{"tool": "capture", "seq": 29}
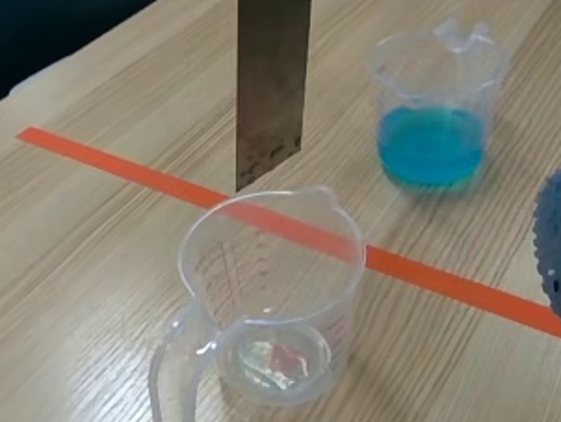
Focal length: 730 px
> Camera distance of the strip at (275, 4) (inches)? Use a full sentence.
The distance from the camera to the strip at (275, 4) is 10.1 inches.
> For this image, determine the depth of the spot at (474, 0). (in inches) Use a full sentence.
The spot at (474, 0) appears at a camera distance of 30.6 inches.
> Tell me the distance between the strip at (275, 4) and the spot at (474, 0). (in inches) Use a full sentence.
The strip at (275, 4) and the spot at (474, 0) sit about 22.7 inches from each other.
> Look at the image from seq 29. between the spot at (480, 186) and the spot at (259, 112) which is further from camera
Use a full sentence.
From the camera's viewpoint, the farther of the spot at (480, 186) and the spot at (259, 112) is the spot at (480, 186).
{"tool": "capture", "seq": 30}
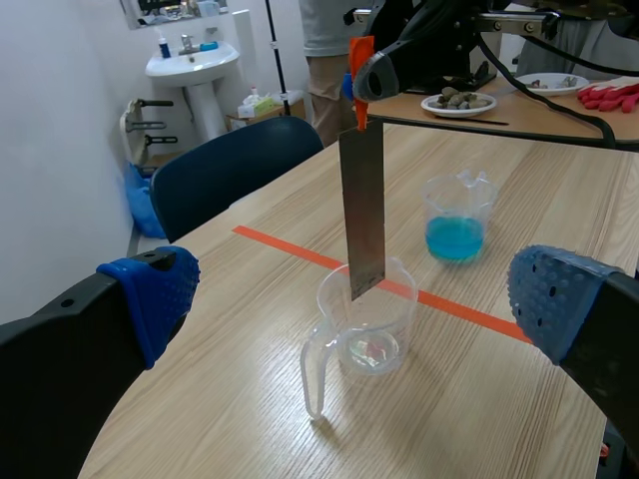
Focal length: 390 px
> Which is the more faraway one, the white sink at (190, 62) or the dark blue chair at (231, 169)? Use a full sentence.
As for the white sink at (190, 62) and the dark blue chair at (231, 169), the farther away is the white sink.
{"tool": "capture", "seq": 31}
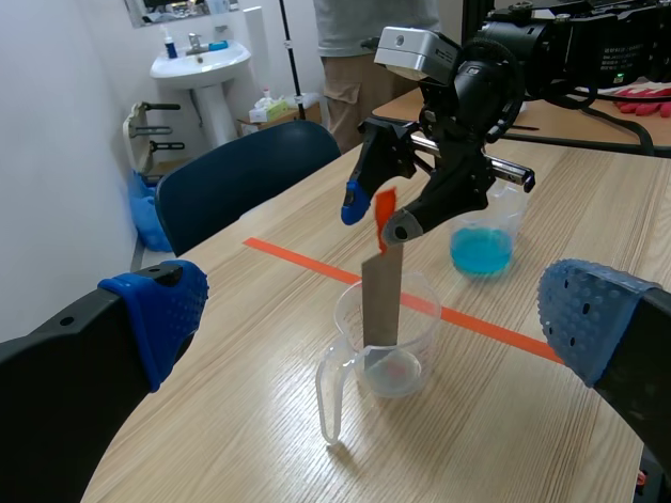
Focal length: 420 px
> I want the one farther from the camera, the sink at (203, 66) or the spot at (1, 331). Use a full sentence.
Of the sink at (203, 66) and the spot at (1, 331), the one sitting further away is the sink at (203, 66).
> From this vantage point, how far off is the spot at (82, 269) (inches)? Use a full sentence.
The depth of the spot at (82, 269) is 53.6 inches.
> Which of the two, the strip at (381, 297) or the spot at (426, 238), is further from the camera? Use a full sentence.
For the strip at (381, 297) versus the spot at (426, 238), the deeper object is the spot at (426, 238).
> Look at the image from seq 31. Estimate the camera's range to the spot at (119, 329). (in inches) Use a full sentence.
Measured from the camera, the spot at (119, 329) is 3.2 inches away.
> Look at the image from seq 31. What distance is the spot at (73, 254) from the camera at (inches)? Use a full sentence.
The estimated depth of the spot at (73, 254) from the camera is 52.2 inches.
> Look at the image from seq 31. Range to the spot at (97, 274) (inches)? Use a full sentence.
The spot at (97, 274) has a depth from the camera of 57.5 inches.
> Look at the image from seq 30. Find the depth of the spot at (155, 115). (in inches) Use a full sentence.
From the look of it, the spot at (155, 115) is 100.5 inches from the camera.
